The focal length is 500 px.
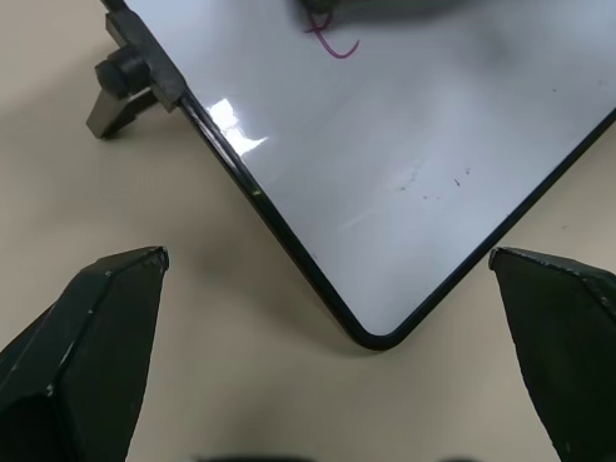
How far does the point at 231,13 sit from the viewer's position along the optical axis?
15.8cm

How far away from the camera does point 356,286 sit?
164mm

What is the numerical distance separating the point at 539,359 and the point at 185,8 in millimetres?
137

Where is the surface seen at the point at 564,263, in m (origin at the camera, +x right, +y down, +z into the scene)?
(0.044, 0.006, 0.086)

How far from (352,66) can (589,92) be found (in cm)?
11.9

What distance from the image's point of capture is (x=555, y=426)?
83 mm

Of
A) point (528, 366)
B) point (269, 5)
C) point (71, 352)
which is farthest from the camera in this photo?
point (269, 5)

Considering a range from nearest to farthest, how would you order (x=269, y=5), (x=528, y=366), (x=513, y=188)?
(x=528, y=366) → (x=269, y=5) → (x=513, y=188)

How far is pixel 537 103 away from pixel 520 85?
0.011 meters

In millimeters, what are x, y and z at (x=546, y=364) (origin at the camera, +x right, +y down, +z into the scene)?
(41, 23, 86)

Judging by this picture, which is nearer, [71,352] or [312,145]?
[71,352]

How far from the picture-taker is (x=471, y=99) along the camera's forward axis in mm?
194

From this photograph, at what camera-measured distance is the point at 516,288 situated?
0.098m

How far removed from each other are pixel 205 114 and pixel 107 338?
95 millimetres

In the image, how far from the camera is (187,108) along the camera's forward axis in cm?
14.9

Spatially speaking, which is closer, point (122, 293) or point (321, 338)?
point (122, 293)

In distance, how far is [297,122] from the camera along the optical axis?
0.163 metres

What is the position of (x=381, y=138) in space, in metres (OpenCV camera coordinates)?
(0.026, -0.033, 0.175)

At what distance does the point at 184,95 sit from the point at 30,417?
0.363 feet

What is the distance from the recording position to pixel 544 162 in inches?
8.05

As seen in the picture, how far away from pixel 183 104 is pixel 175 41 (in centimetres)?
2.0

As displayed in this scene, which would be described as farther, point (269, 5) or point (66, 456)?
point (269, 5)

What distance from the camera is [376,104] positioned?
176 mm
